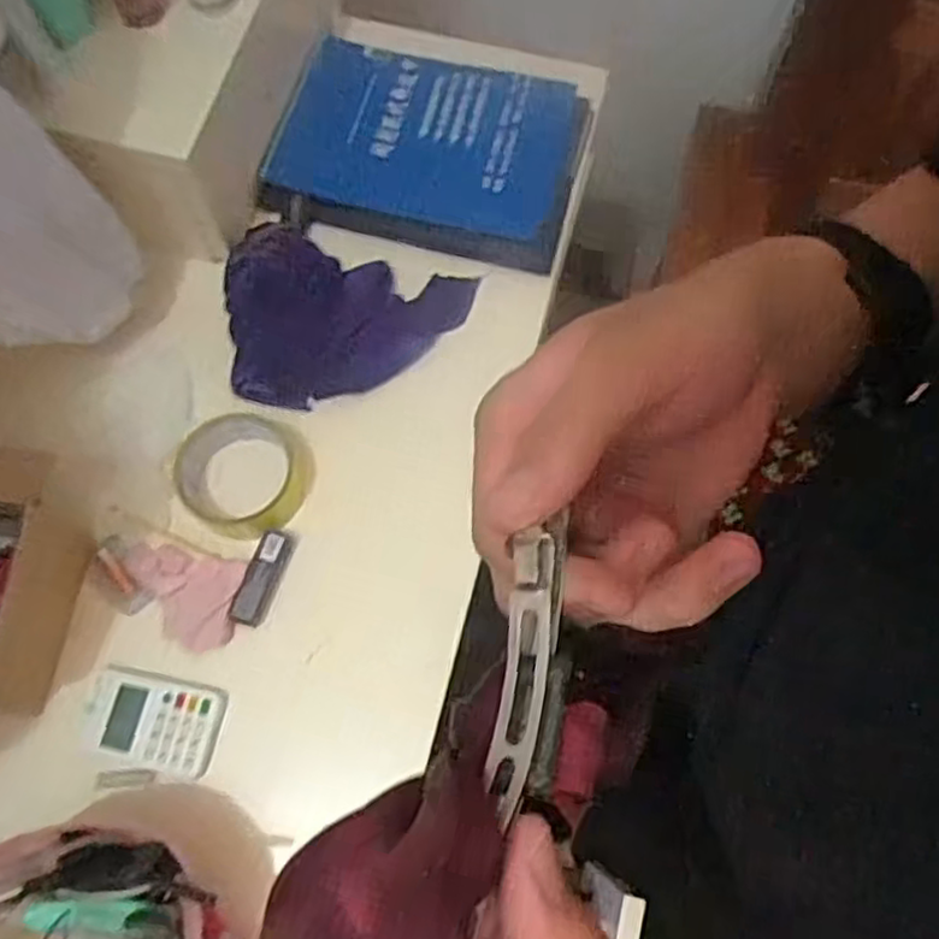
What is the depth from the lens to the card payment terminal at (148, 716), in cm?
54.0
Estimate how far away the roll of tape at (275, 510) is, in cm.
58.3
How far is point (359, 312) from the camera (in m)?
0.610
